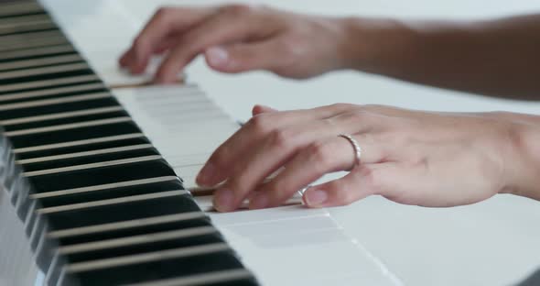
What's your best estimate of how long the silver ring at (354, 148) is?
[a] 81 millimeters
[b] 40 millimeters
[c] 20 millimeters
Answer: [c]
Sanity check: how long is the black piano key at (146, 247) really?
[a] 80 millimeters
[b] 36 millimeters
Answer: [a]
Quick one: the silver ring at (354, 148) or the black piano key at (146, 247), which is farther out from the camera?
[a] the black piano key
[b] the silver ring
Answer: [b]
